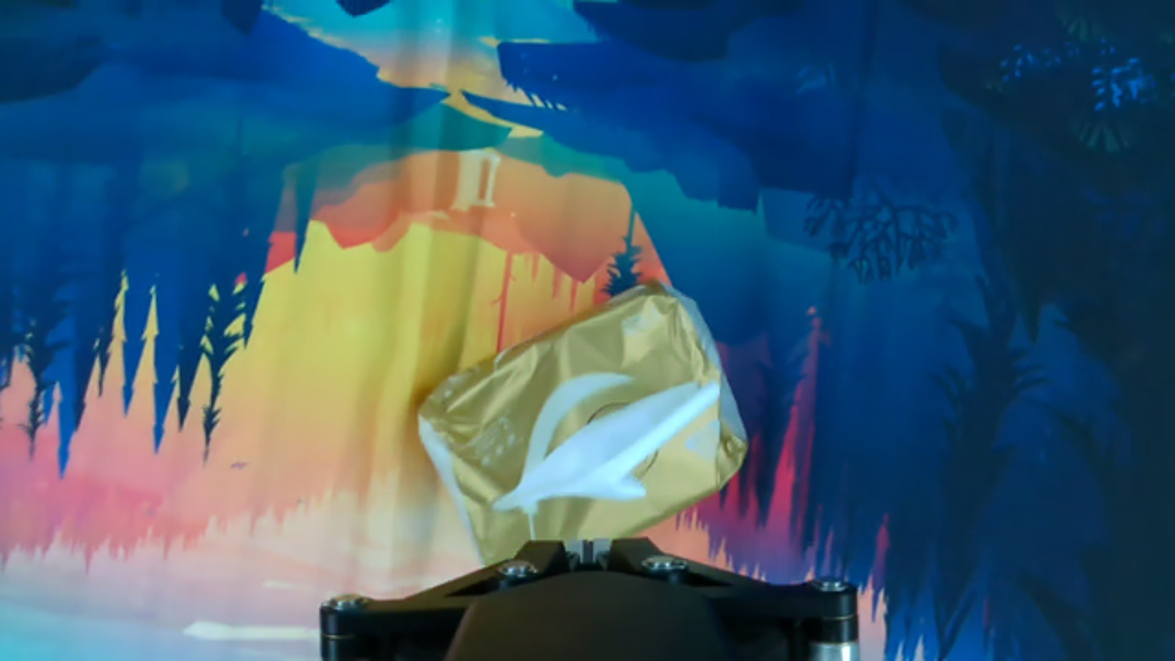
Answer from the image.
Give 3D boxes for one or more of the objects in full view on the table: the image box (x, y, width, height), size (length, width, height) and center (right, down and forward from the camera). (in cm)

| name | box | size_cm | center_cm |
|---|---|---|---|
| gold tissue pack | [419, 285, 328, 279] | [13.2, 9.6, 8.8] | [0.0, 4.6, 36.6] |

